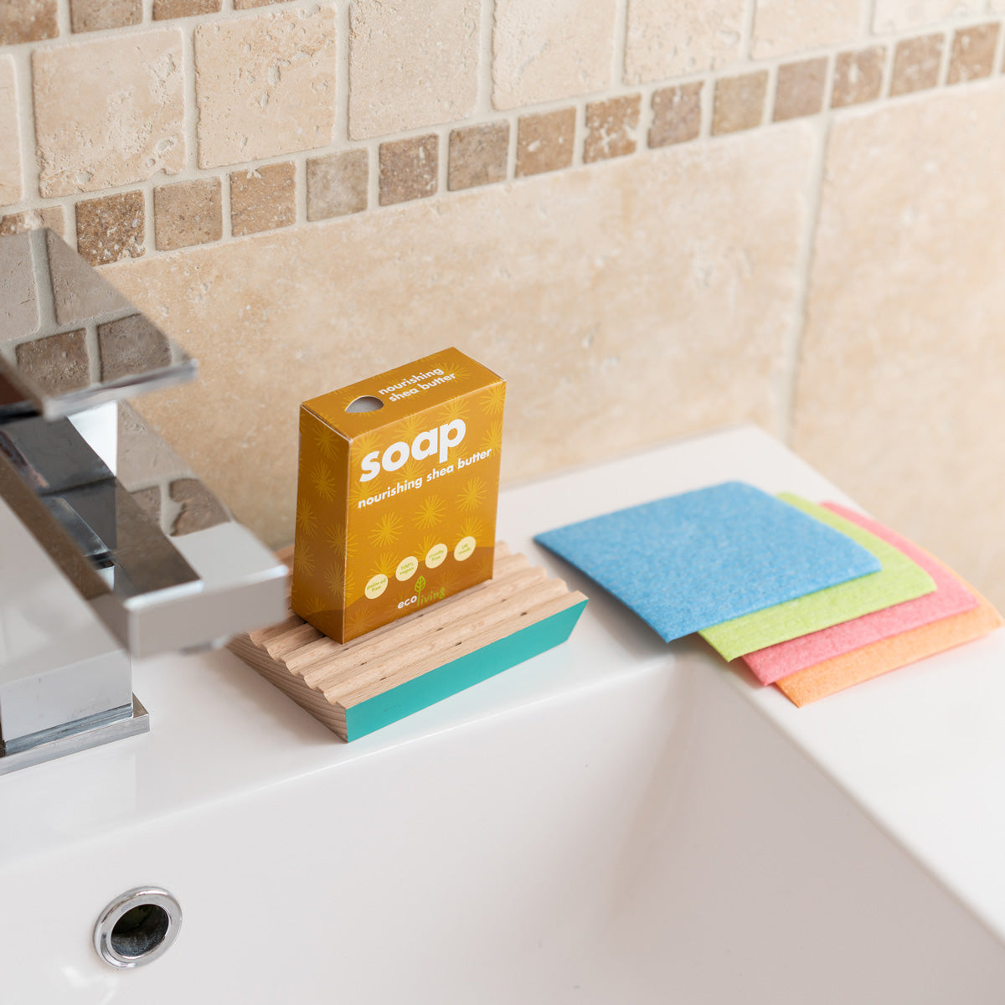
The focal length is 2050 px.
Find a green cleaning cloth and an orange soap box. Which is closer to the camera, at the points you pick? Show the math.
Green cleaning cloth: pixel (826, 599), depth ~ 77.4 cm
Orange soap box: pixel (397, 493), depth ~ 70.0 cm
Comparison: 70.0 < 77.4
Closer: orange soap box
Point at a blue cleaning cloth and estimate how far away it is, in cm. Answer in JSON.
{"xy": [708, 557], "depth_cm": 78.9}
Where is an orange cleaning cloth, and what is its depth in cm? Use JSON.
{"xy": [889, 654], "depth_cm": 75.9}
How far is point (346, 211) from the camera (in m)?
0.753
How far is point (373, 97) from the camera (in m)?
0.738
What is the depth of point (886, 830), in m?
0.690
